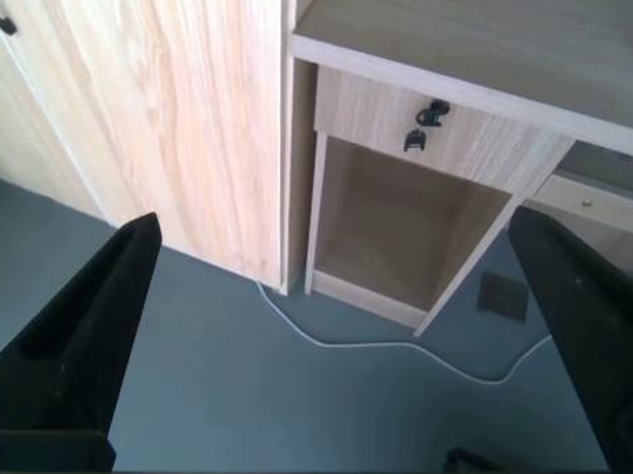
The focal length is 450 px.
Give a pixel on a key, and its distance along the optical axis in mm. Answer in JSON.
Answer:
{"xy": [428, 120], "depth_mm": 506}

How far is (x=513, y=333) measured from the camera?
1.09 meters

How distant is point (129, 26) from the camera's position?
1.778 feet

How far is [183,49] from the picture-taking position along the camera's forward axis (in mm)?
543

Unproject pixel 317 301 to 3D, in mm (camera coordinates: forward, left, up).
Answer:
(1097, -4, -159)

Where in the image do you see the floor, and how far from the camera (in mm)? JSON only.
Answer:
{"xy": [263, 359], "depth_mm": 1012}

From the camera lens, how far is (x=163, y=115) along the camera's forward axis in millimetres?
654

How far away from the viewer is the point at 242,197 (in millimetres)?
758

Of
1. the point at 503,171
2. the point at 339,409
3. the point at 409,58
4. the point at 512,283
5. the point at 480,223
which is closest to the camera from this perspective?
the point at 409,58

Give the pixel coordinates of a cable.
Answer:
(380, 346)

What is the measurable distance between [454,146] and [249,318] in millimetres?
678

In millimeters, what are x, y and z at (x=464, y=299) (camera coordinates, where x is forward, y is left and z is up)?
(1125, -363, -156)

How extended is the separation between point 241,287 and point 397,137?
0.66 metres

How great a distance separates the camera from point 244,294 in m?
1.09

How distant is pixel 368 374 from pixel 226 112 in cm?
67.0

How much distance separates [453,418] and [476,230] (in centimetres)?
45.5

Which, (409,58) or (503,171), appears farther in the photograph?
(503,171)

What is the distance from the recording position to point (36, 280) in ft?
3.54

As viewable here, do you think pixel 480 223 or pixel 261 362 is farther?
pixel 261 362

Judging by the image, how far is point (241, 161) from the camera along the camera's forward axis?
67.9 cm
